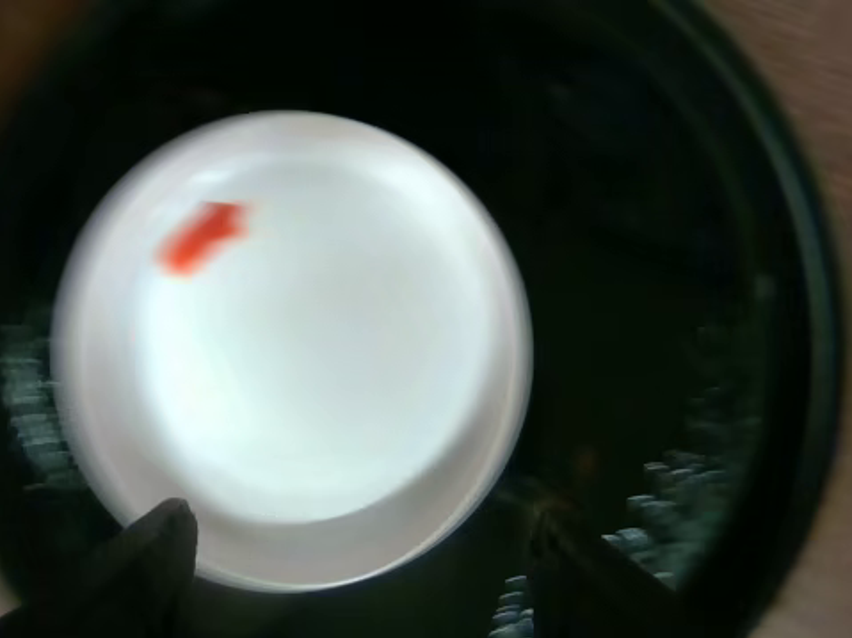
The forward offset of the tray near [657, 214] from the gripper's fingertips along the approach axis is 146 millimetres.
With the gripper as reference, the tray near [657, 214] sits to the right.
